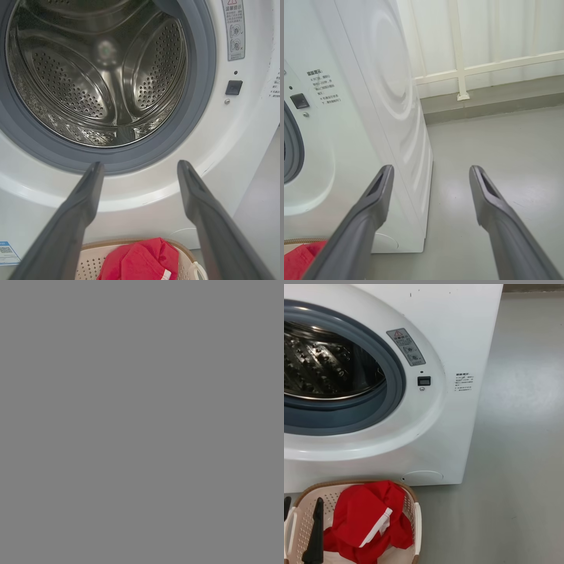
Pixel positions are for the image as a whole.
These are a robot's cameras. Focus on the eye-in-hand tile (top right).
Measured in 3D, the distance from pixel x=499, y=17 to the low grey ledge at x=546, y=89 is 0.483 m.
Measured in 3D, the distance from the white railing at x=526, y=58 to pixel x=497, y=97 is 0.264 m.
Measured in 3D, the distance from pixel x=524, y=69 to pixel x=424, y=254 is 1.201 m.
Measured in 3D, the distance from pixel x=399, y=188 to pixel x=561, y=57 is 1.188 m.
The white railing at x=526, y=58 has a depth from the camera of 1.055 m.
Looking at the low grey ledge at x=546, y=89 and pixel x=459, y=259, the camera sits closer to pixel x=459, y=259.
Of pixel x=424, y=254 and pixel x=499, y=17, the camera is closer to pixel x=424, y=254.
From the camera's viewpoint, the farther of pixel x=524, y=69 and pixel x=399, y=188 is pixel x=524, y=69.
